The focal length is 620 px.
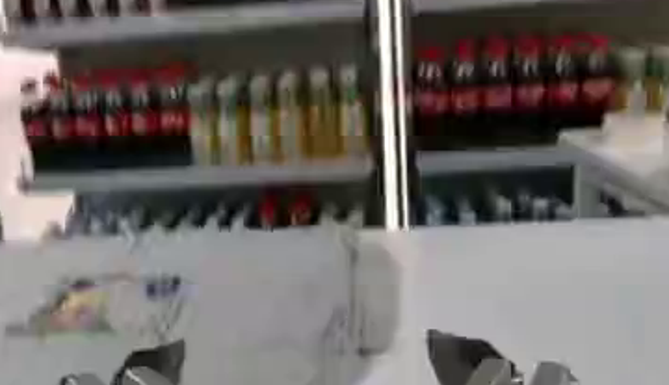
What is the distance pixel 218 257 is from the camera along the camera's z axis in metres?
0.656

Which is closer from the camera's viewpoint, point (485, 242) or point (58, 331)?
point (58, 331)

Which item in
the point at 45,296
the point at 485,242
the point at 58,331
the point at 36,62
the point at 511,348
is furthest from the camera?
the point at 36,62

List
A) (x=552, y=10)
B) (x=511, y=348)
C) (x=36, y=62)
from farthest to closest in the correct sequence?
(x=36, y=62) → (x=552, y=10) → (x=511, y=348)

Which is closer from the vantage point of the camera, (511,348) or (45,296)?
(511,348)

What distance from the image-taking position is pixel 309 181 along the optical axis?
1622 millimetres

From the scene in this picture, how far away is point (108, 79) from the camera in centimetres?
151.7

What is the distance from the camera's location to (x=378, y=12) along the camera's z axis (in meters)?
1.260

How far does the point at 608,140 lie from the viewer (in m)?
1.119

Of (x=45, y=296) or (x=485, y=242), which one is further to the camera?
(x=485, y=242)

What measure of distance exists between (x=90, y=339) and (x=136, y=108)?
1.079 metres

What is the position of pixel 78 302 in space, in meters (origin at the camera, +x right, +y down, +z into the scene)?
(-0.241, 0.103, 0.559)

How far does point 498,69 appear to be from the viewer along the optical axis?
1400mm

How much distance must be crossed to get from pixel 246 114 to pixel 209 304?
3.208ft

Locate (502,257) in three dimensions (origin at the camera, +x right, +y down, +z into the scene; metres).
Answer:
(0.162, 0.064, 0.605)

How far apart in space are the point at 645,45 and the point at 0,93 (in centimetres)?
197.8

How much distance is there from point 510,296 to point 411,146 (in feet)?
2.729

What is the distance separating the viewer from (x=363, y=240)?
2.237ft

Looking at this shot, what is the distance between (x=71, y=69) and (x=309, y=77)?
2.574 feet

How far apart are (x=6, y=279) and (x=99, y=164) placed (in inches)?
36.78

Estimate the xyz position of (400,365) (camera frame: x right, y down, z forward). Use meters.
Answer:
(0.044, 0.118, 0.420)

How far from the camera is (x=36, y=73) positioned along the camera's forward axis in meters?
2.068

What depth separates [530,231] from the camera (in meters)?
0.673
